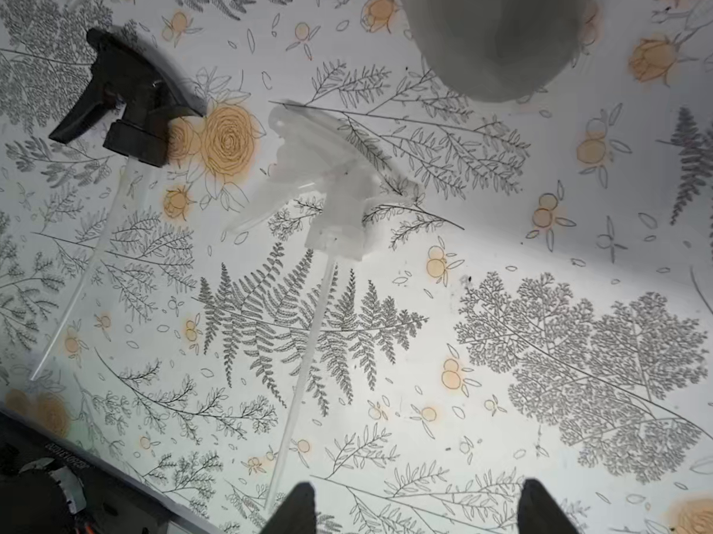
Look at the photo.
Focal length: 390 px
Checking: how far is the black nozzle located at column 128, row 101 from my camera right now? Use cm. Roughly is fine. 27
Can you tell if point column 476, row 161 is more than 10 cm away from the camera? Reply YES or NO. YES
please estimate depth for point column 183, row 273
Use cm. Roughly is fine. 29
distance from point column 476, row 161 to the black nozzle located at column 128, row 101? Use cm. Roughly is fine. 22
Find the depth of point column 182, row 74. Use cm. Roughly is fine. 28
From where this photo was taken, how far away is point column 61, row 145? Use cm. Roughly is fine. 32
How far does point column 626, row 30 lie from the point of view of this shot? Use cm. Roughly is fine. 17
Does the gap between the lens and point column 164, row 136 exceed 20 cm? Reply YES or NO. YES
